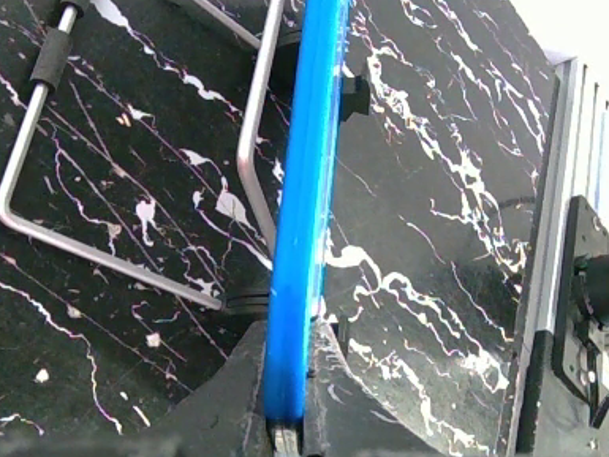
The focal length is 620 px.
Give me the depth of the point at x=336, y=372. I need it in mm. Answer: 113
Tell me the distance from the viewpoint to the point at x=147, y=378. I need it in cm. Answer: 25.1
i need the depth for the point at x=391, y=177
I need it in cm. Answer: 40.9
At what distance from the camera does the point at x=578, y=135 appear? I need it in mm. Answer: 659
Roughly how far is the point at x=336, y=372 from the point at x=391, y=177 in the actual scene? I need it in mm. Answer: 306
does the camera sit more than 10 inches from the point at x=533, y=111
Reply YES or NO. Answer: YES
